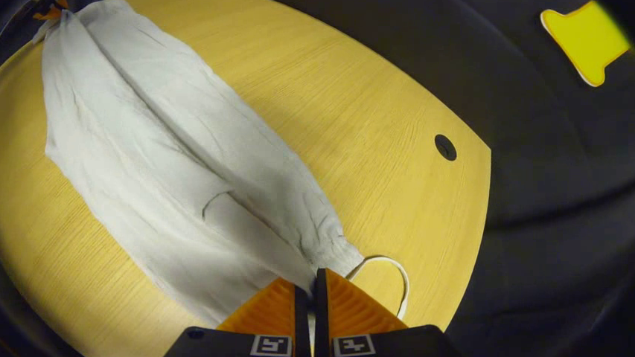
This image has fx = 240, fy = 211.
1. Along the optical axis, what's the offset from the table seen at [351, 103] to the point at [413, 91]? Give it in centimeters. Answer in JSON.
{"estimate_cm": 6.5}
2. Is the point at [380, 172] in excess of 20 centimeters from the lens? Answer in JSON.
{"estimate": true}
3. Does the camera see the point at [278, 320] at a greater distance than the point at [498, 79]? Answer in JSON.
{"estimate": false}
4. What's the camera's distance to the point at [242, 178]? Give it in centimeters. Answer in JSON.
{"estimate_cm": 21.3}
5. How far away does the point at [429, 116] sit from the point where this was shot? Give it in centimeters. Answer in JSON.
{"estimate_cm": 38.6}
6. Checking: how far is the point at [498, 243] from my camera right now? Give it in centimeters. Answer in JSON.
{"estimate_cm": 44.7}
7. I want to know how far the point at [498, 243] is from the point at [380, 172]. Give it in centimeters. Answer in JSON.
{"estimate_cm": 44.5}
